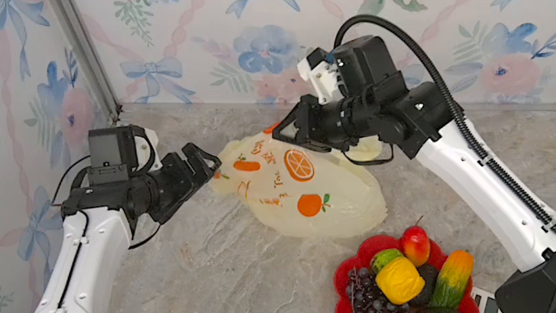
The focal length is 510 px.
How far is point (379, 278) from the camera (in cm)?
86.9
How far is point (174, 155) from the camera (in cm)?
76.7
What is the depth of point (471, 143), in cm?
57.2
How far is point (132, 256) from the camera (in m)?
0.983
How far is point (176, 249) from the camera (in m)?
0.993
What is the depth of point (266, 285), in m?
0.949
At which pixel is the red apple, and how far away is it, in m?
(417, 242), 0.923 m
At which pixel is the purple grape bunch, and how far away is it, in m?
(368, 302), 0.883 m
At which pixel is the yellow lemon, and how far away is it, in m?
(400, 282), 0.833 m
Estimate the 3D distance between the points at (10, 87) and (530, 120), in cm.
110.7
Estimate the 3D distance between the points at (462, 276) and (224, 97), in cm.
71.4
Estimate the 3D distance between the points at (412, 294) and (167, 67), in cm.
76.6
